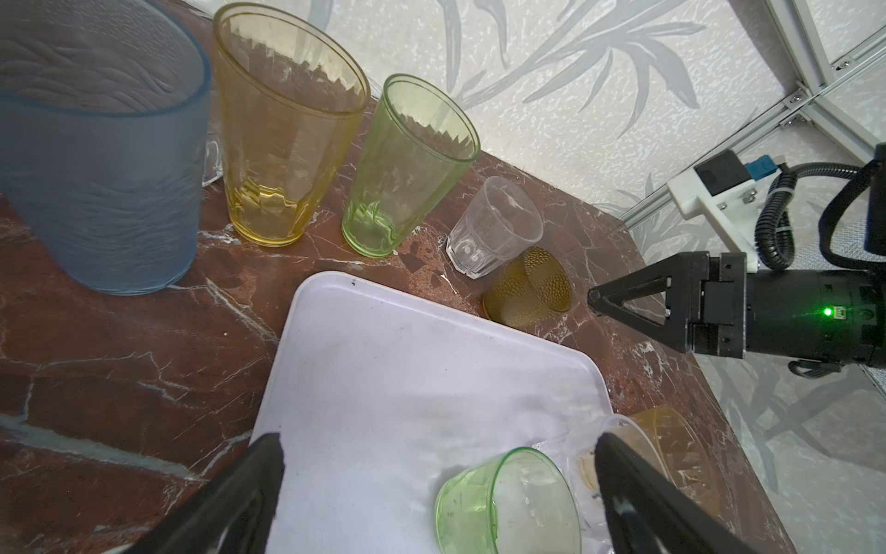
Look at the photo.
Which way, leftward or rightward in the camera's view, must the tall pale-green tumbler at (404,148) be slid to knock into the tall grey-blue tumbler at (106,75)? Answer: leftward
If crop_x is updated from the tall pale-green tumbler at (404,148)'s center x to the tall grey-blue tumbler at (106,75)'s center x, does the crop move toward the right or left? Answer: left
